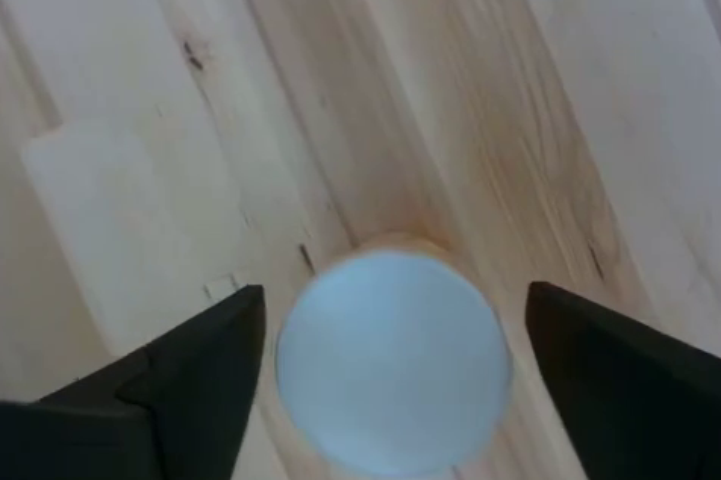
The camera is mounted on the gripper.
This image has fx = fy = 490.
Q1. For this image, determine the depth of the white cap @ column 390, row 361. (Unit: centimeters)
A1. 9.3

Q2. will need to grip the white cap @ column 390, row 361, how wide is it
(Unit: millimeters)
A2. 44

